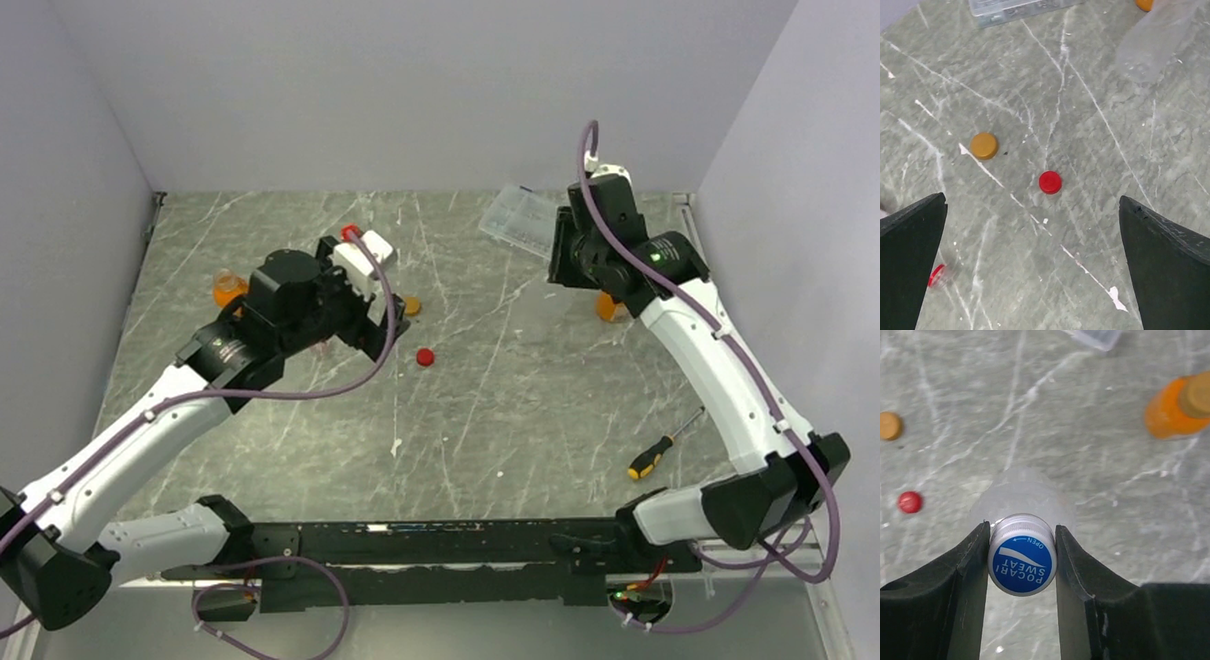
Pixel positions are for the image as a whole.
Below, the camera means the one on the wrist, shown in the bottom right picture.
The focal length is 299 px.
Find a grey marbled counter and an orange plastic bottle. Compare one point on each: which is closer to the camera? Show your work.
Grey marbled counter: pixel (1123, 536), depth ~ 40.2 cm
Orange plastic bottle: pixel (1184, 405), depth ~ 28.7 cm
Comparison: 28.7 < 40.2
Closer: orange plastic bottle
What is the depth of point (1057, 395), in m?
0.403
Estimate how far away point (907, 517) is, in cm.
43.1
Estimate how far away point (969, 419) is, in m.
0.416
